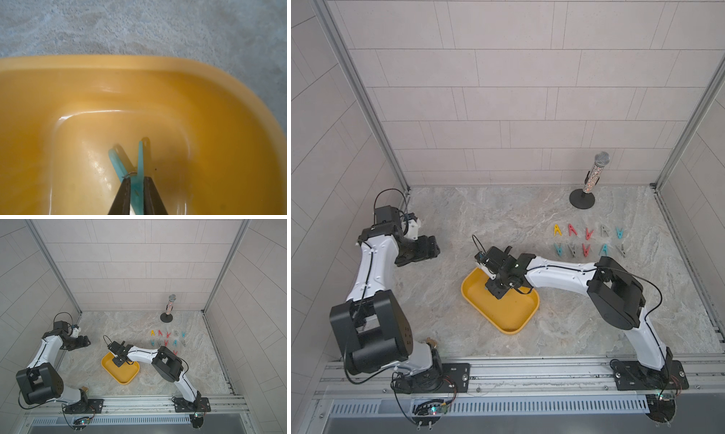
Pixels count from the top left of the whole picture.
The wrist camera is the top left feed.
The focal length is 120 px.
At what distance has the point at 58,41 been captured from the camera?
4.90 inches

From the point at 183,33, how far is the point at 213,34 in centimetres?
2.8

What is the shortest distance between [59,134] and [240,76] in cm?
17.5

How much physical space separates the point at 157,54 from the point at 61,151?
0.125m

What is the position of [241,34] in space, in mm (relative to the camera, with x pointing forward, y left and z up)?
(121, -90, 63)

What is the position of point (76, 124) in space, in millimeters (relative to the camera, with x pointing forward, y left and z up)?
(108, 62, -15)

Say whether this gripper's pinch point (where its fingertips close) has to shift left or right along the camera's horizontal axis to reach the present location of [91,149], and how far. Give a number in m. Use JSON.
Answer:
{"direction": "left", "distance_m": 0.044}

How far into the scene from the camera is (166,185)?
0.105 m

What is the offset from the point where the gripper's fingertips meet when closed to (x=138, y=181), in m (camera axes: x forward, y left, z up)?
(0.010, 0.000, -0.005)

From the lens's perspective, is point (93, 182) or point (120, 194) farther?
point (93, 182)

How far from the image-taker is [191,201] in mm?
104

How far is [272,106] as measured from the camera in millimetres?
115

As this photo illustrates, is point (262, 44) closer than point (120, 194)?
No

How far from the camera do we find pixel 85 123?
108 mm

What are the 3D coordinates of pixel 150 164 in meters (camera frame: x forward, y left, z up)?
(0.106, -0.006, -0.048)

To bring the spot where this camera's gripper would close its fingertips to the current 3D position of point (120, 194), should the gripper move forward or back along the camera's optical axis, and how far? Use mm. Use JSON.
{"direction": "back", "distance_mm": 21}

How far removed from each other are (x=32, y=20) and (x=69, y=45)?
5.0cm

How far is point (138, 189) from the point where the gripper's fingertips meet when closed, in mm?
14

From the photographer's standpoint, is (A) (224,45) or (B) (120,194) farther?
(A) (224,45)

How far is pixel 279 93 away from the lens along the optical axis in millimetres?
116

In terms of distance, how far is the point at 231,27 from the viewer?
122mm

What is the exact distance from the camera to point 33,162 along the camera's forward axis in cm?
9.8

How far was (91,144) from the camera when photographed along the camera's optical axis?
107mm

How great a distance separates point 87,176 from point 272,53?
0.651 feet

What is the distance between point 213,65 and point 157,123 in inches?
2.92
